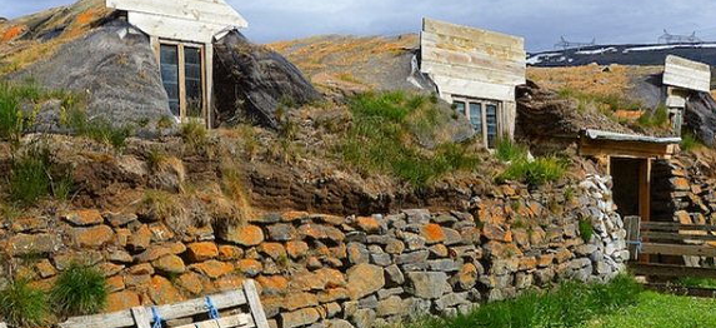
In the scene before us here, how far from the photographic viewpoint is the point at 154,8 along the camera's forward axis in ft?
35.0

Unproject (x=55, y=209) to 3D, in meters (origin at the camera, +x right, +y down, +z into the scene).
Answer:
(-2.65, 0.40, 7.40)

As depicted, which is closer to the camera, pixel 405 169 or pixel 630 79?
pixel 405 169

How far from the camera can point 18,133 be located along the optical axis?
7.83 meters

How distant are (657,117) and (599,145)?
3396mm

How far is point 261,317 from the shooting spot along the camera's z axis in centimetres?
799

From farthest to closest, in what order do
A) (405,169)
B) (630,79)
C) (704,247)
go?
1. (630,79)
2. (704,247)
3. (405,169)

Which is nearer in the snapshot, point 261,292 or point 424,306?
point 261,292

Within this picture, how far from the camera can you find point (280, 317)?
842 cm

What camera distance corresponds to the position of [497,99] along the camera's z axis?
15484 millimetres

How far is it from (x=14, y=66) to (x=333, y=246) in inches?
163

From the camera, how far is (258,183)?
9.06 meters

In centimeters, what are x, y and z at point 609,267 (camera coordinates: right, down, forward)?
(415, 170, 1362)

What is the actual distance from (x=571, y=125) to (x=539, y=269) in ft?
13.6

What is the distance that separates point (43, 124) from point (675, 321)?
806 cm

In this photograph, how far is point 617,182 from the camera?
1851cm

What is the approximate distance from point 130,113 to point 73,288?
8.91ft

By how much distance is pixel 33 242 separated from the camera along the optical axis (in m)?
7.04

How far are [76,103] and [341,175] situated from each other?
2.97m

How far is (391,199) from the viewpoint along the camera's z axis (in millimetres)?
10178

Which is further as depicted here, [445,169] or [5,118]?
[445,169]

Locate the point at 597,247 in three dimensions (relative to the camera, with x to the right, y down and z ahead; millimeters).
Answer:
(3911, 1353, 13450)

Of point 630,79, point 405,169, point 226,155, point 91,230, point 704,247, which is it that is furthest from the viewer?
point 630,79
